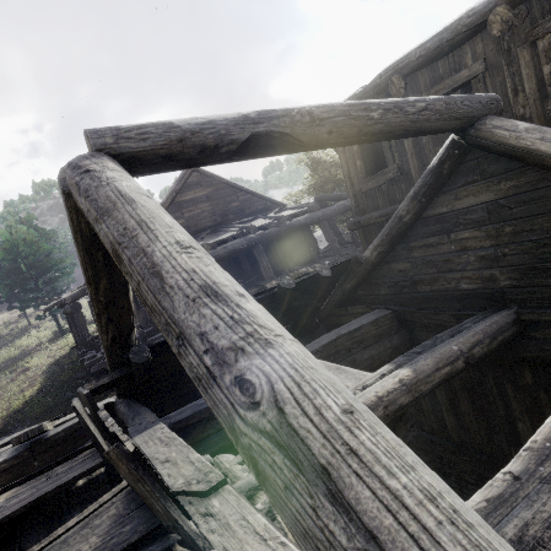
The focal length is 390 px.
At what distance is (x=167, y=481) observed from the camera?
11.1 feet

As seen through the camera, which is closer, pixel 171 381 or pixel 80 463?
pixel 80 463

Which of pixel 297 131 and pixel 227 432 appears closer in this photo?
pixel 227 432

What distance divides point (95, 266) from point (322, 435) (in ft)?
11.6

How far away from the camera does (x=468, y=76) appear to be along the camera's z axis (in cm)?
750

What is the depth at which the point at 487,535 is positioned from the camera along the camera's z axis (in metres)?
0.89

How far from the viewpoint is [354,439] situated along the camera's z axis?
1.08 meters

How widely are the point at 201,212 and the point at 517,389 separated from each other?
15311mm

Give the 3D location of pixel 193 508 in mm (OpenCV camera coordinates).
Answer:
(-632, 1797, 2923)

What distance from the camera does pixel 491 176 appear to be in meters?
5.20

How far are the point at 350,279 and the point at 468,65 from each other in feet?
14.8

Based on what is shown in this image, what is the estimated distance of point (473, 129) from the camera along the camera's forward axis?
517 cm

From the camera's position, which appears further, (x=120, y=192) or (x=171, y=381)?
(x=171, y=381)

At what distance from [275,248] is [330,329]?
11500mm

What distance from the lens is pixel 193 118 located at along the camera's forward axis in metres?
3.70

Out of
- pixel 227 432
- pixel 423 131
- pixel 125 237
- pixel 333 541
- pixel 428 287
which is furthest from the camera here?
pixel 428 287

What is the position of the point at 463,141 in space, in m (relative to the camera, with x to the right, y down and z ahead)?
(2.54, -1.79, 5.38)

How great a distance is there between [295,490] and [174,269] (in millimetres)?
1125

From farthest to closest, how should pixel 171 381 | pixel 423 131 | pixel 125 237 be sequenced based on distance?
pixel 171 381 > pixel 423 131 > pixel 125 237

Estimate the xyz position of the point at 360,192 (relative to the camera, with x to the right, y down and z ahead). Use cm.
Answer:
(227, -221, 1061)

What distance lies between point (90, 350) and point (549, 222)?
60.1 feet

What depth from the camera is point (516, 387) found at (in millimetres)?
5649

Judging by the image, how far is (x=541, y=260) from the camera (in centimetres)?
487
